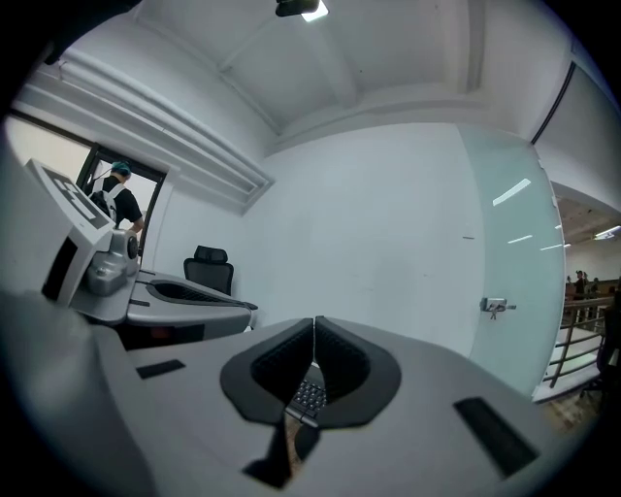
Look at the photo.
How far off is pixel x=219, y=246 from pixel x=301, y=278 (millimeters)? About 1146 millimeters.
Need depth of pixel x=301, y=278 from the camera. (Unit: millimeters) About 1247 millimeters.
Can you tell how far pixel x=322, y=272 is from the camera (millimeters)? About 1160 millimeters.
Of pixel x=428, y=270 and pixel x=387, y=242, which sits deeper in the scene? Pixel x=387, y=242.
